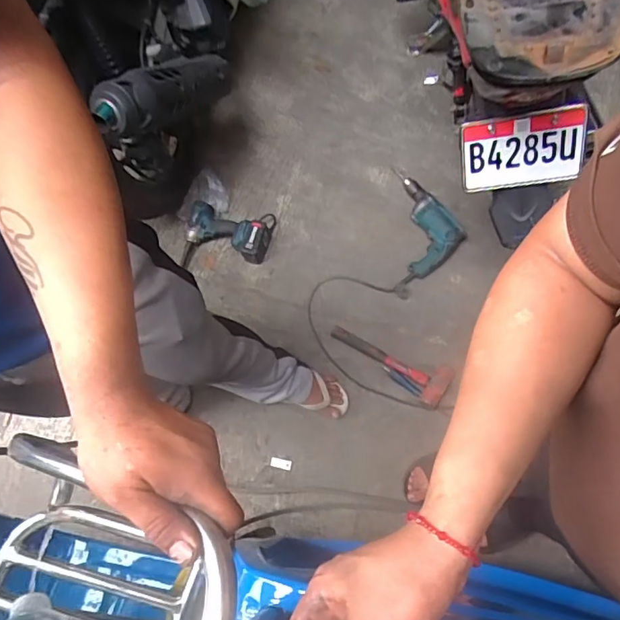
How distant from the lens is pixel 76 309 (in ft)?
1.256

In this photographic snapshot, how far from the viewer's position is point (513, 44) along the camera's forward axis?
2.459ft

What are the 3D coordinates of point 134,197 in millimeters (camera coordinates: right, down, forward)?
(-483, -302, 1502)

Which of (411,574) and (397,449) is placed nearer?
(411,574)

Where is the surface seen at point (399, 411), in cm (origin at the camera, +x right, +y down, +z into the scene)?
(25.1, 28.4, 136.2)

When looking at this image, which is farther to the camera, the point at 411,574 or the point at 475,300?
the point at 475,300

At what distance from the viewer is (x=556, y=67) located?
0.692 m

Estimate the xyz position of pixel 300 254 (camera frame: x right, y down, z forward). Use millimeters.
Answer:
(-24, -160, 1581)

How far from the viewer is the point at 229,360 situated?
0.987m

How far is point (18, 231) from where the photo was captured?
389 mm

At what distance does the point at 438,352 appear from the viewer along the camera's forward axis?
1423 mm

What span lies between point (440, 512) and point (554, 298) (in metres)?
0.160

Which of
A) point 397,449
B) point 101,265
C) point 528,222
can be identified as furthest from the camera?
point 397,449

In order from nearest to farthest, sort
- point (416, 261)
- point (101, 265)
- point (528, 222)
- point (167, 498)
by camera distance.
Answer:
point (167, 498), point (101, 265), point (528, 222), point (416, 261)

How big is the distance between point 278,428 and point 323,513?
26.7 centimetres

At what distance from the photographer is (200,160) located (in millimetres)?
1629

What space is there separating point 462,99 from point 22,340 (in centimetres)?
114.8

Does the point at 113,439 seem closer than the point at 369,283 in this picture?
Yes

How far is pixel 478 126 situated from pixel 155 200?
0.951 m

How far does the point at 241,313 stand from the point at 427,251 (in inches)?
22.55

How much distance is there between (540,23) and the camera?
75.8cm

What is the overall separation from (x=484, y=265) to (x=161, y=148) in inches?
37.83

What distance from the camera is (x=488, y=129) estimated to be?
102.6cm
